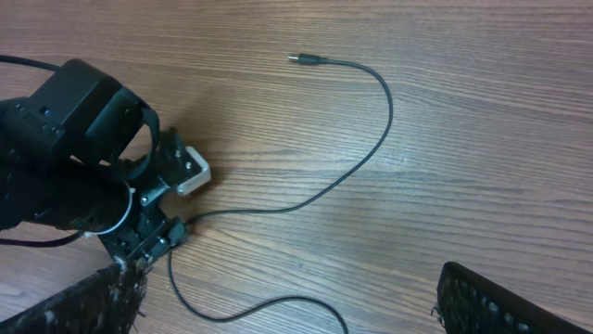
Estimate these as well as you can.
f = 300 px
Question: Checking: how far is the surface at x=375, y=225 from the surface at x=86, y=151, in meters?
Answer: 0.302 m

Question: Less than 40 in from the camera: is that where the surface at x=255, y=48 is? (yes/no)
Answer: Yes

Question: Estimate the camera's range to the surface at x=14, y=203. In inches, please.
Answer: 8.0 in

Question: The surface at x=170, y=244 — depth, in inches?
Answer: 13.0 in

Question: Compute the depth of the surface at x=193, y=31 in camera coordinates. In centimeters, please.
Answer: 43.2 cm

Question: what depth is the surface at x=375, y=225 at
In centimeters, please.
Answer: 36.0 cm

